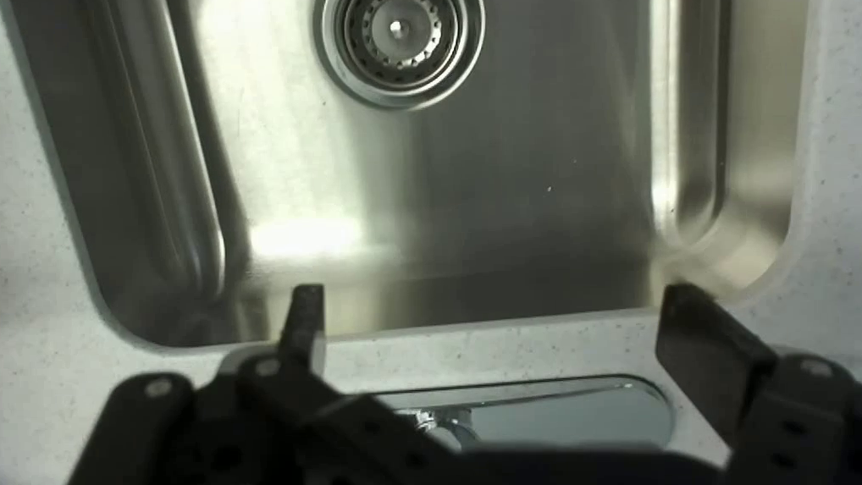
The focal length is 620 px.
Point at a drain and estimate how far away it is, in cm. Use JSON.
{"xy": [402, 2], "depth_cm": 44.9}
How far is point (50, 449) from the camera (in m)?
0.394
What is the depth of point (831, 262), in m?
0.316
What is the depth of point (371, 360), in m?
0.354
